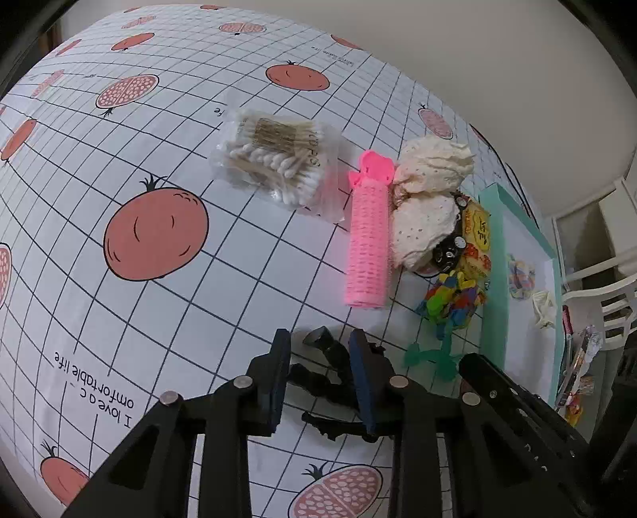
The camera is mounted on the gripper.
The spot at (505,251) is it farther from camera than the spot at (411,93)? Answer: no
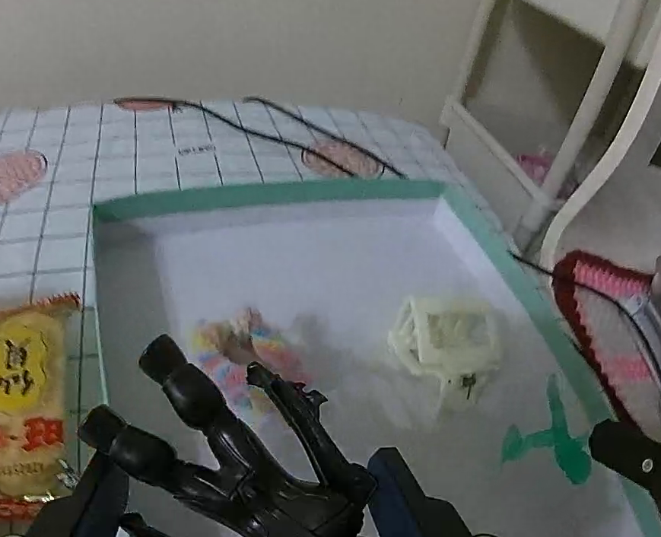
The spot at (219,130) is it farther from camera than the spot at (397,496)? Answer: yes
